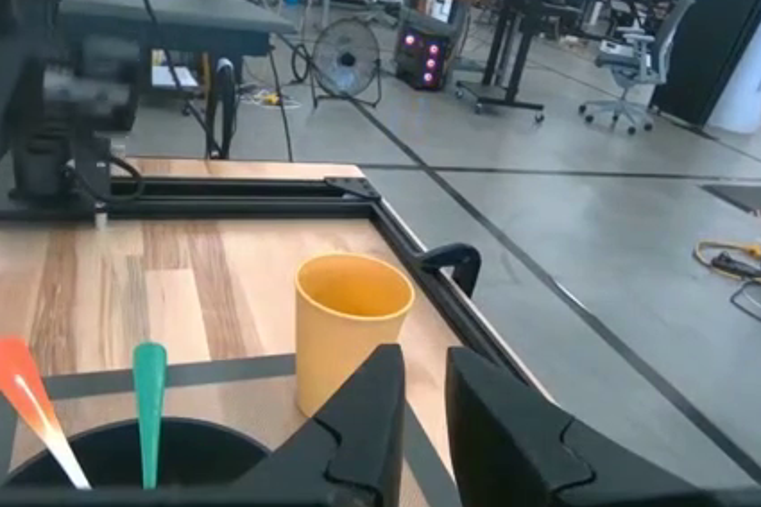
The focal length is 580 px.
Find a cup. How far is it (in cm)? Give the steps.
Location: (355, 291)
Endpoints: (296, 335), (398, 335)
Apparent size = 398 - 296 = 102 px
True size ≈ 6.8 cm
Distance = focal length · true size / apparent size = 580 · 6.8 / 102 = 38.7 cm
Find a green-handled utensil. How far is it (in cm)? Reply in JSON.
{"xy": [147, 353], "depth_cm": 30.3}
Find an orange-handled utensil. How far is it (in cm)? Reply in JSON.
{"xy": [13, 368], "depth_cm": 27.6}
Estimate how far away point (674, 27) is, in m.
4.896
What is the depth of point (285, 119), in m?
3.642
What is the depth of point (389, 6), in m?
5.099
